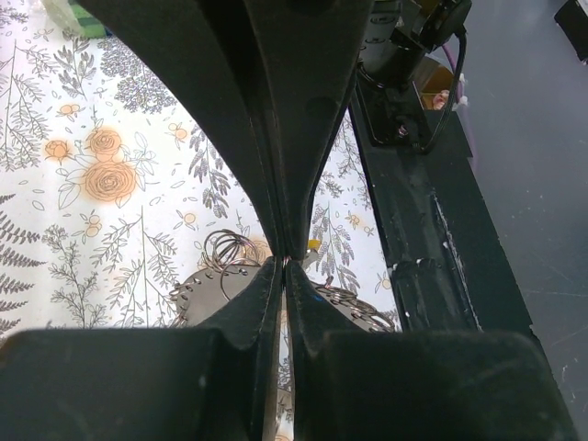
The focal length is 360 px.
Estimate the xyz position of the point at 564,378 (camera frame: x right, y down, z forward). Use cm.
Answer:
(23.6, 13.2, 30.2)

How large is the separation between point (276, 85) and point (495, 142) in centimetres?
41.1

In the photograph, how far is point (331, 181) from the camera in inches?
13.62

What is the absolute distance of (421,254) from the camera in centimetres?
33.1

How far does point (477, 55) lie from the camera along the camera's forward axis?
471mm

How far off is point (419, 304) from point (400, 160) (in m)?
0.149

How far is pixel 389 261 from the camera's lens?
12.74 inches

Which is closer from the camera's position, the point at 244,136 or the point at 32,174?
the point at 244,136

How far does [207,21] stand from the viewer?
0.065 meters

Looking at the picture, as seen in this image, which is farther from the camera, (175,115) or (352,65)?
(175,115)

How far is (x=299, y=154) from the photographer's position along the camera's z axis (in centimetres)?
10.2

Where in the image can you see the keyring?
(213, 287)

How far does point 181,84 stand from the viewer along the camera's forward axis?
82 mm

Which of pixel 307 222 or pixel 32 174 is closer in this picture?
pixel 307 222

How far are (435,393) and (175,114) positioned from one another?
362 millimetres

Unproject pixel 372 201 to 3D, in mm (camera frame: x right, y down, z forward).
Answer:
(84, -22, 351)

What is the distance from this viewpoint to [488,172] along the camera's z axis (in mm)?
387

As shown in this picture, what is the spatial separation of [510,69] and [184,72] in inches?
20.96
